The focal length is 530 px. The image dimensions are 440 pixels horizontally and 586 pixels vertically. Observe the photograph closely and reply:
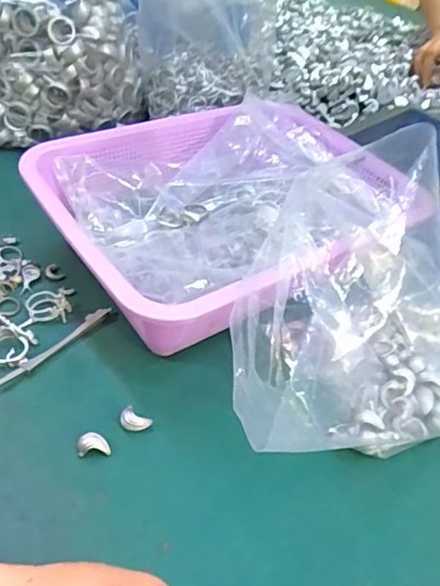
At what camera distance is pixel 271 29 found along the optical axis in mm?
902

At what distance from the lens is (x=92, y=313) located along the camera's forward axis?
40.3 cm

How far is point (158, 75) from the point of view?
58.1 centimetres

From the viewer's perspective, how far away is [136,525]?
305 mm

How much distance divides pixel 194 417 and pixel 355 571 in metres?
0.131

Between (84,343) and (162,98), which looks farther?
(162,98)

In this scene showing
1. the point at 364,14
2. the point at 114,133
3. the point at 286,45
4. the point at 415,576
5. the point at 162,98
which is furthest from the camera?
the point at 364,14

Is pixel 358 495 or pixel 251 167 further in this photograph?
pixel 251 167

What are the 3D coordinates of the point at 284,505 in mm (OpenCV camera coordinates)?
(39, 129, 326)

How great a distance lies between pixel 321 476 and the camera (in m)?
0.343

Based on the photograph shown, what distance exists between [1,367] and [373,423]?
256 millimetres

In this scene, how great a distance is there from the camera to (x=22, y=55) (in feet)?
1.614

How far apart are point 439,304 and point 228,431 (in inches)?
7.24

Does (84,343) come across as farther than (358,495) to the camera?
Yes

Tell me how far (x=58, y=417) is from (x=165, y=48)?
448 millimetres

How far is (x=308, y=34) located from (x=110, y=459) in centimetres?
81.0

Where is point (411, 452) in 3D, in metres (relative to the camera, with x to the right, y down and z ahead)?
(0.130, 0.109, 0.365)

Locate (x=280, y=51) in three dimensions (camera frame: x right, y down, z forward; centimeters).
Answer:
(9.7, -39.0, 84.1)

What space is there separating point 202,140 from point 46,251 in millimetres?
184

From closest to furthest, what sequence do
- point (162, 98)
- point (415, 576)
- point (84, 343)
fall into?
point (415, 576) < point (84, 343) < point (162, 98)

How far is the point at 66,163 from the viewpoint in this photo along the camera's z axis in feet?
1.417

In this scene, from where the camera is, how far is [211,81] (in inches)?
22.57

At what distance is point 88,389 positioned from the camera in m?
0.362
